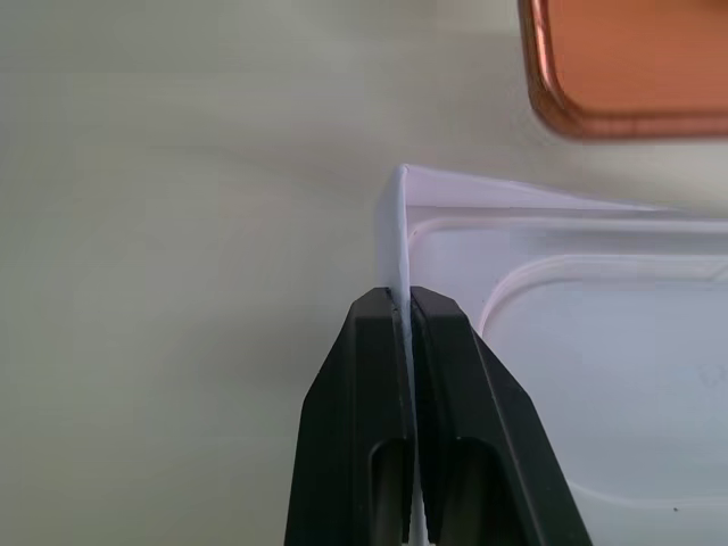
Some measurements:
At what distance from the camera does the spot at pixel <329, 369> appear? The depth is 6.8 cm.
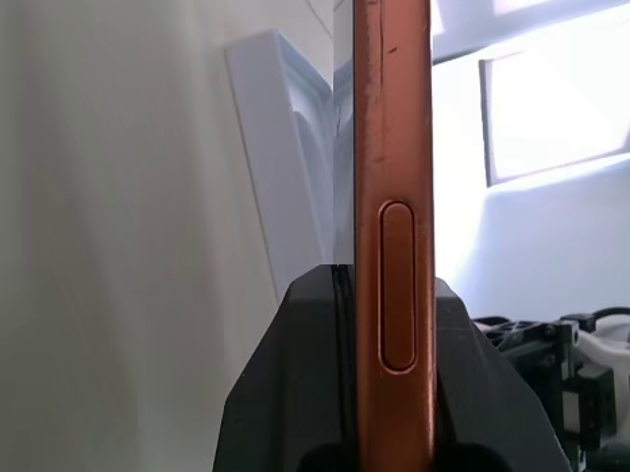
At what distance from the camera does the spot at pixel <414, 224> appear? The depth is 6.1 cm.
